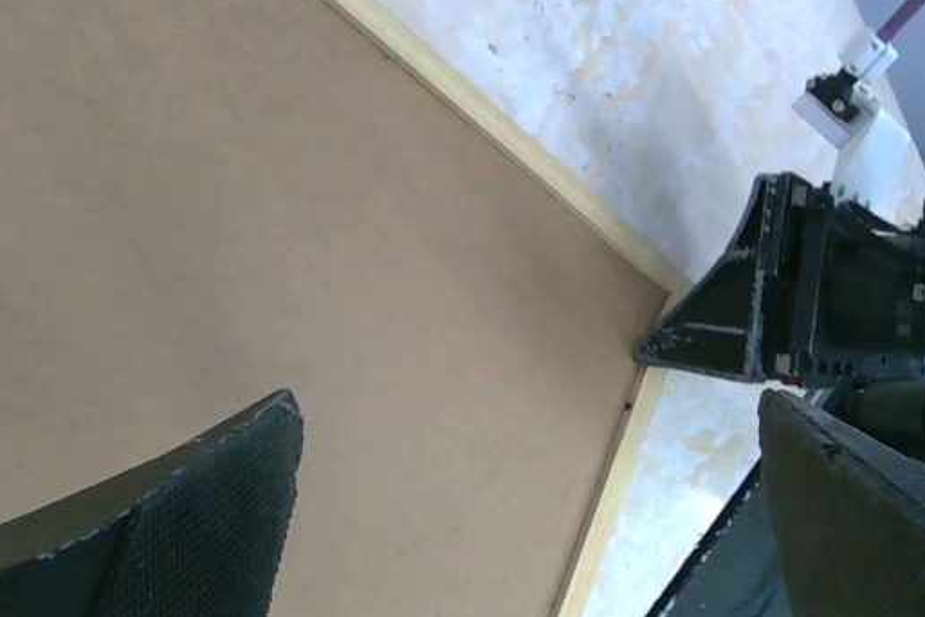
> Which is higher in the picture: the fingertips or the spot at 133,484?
In the picture, the fingertips appear higher than the spot at 133,484.
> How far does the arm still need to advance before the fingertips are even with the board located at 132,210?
I'd say 14.0 centimeters.
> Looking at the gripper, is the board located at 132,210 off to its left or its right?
For the board located at 132,210, it's left.
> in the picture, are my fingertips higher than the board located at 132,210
No.
